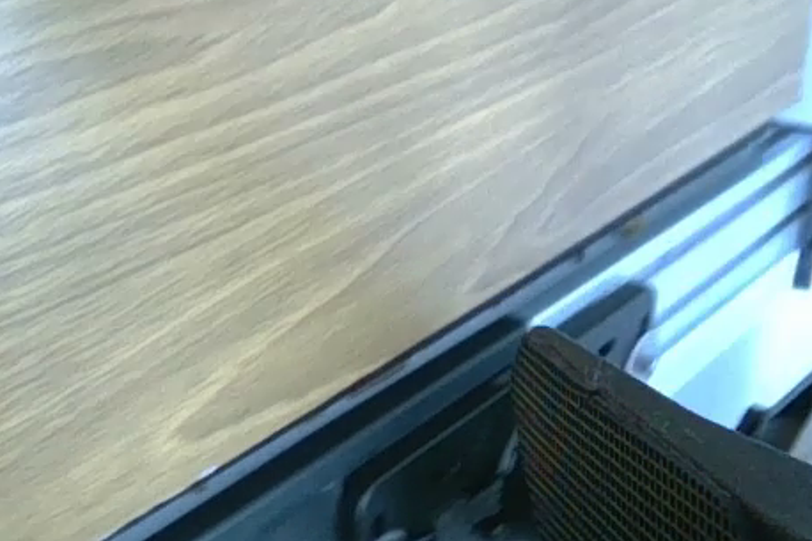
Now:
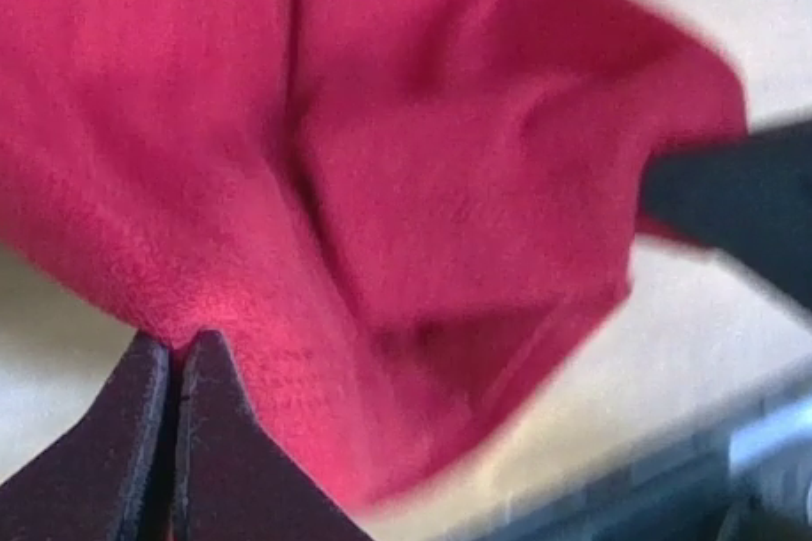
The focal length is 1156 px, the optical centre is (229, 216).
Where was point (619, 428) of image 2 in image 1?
[370, 331]
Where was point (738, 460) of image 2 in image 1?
[535, 334]
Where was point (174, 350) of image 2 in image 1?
on the gripper
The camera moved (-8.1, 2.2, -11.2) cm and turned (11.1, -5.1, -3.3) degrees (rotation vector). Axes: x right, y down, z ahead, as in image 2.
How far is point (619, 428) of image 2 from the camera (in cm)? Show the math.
Same point in image 1: (370, 331)
Lens distortion: small
With the camera's turn undone = (370, 331) rotated by (-11.1, 5.1, 3.3) degrees = (470, 580)
Shift in y = 580 - 428 = 152 px
Pixels from centre = 580 - 216 = 364 px
Depth = (focal length * move down - pixels from centre * move ahead) / shift = (1156 * 2.2 - 364 * (-11.2)) / 152 = (2543.2 - (-4076.8)) / 152 = 6620 / 152 = 43.6 cm
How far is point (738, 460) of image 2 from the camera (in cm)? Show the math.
Same point in image 1: (535, 334)
Lens distortion: small
With the camera's turn undone = (535, 334) rotated by (-11.1, 5.1, 3.3) degrees = (649, 597)
Shift in y = 597 - 460 = 137 px
Pixels from centre = 597 - 216 = 381 px
Depth = (focal length * move down - pixels from centre * move ahead) / shift = (1156 * 2.2 - 381 * (-11.2)) / 137 = (2543.2 - (-4267.2)) / 137 = 6810.4 / 137 = 49.7 cm
